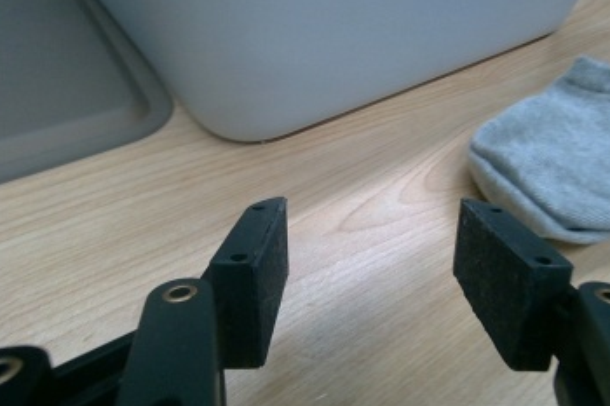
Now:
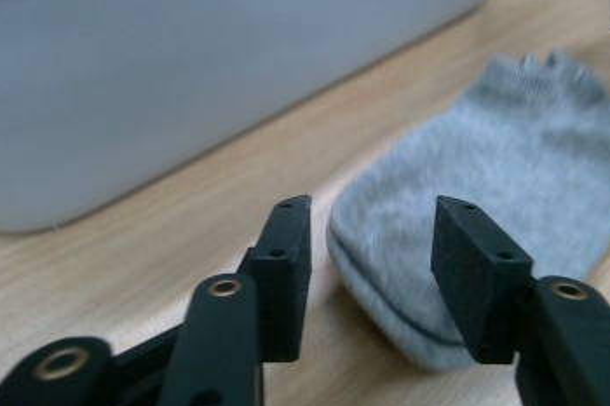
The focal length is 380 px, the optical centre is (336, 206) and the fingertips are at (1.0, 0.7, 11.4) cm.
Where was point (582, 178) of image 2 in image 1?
out of view
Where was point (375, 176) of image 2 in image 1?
[497, 126]
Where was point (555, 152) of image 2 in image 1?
out of view
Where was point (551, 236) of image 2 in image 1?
out of view
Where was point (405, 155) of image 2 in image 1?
[516, 116]
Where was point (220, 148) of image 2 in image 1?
[366, 108]
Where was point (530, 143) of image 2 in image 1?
[608, 120]
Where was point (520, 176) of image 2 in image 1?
[601, 141]
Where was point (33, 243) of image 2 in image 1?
[249, 150]
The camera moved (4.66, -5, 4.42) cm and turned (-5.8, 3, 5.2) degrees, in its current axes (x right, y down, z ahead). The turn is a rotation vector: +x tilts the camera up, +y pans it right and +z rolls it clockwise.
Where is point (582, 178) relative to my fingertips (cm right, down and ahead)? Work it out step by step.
Same point in image 1: out of view, so can't triangulate
Estimated depth: about 14.6 cm
Right of the camera: about 9.6 cm
Down from the camera: about -1.1 cm
From the fingertips = (right, down, depth) - fingertips = (9.6, -1.1, 14.6) - (1.0, 0.7, 11.4) = (8.6, -1.8, 3.2) cm
Is that point where the fingertips would close? no
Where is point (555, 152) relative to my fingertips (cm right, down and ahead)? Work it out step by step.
Same point in image 1: out of view, so can't triangulate
Estimated depth: about 14.8 cm
Right of the camera = (x - centre x) * depth / focal length = (555 - 336) * 14.8 / 380 = 8.5 cm
Down from the camera = (y - centre y) * depth / focal length = (152 - 206) * 14.8 / 380 = -2.1 cm
From the fingertips = (right, down, depth) - fingertips = (8.5, -2.1, 14.8) - (1.0, 0.7, 11.4) = (7.5, -2.8, 3.4) cm
Is that point where the fingertips would close? no
